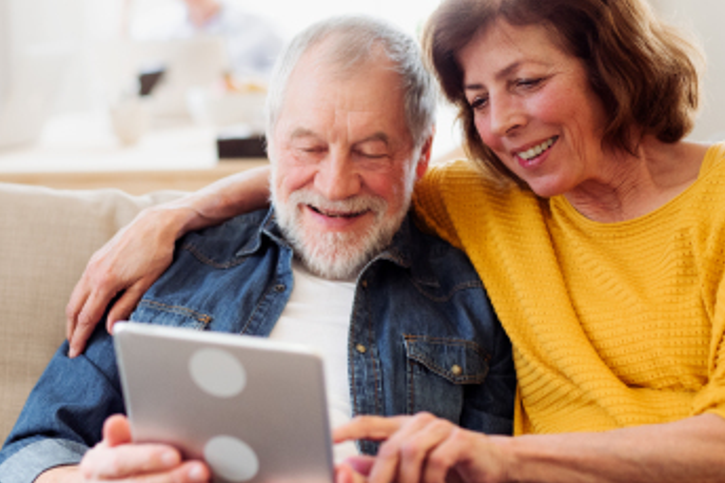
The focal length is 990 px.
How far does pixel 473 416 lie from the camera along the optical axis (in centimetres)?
137

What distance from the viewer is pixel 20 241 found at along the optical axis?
1517mm

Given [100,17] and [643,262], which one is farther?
[100,17]

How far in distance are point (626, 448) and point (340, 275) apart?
1.60 ft

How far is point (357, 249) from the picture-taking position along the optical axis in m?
1.40

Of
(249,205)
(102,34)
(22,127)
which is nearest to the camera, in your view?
(249,205)

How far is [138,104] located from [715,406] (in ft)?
6.20

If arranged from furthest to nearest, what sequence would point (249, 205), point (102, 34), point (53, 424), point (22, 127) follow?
point (102, 34) → point (22, 127) → point (249, 205) → point (53, 424)

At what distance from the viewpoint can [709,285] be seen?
4.11ft

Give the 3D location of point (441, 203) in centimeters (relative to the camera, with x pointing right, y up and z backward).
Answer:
(12, 6, -152)

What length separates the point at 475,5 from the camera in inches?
53.0

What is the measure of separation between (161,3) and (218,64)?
2.32 m

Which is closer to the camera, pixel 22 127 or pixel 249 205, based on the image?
pixel 249 205

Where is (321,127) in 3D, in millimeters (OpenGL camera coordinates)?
(-57, 157, -1365)

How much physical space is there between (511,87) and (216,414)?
2.14 feet

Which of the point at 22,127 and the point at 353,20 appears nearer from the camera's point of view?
the point at 353,20

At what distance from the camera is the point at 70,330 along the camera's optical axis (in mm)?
1367

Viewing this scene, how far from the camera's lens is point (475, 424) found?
137 centimetres

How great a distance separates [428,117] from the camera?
1.48m

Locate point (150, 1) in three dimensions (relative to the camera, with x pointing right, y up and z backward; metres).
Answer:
(-1.12, 1.28, -5.14)

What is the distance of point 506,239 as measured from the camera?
1.41 metres

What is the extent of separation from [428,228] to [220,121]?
1.37 metres

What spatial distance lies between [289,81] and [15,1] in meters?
4.24
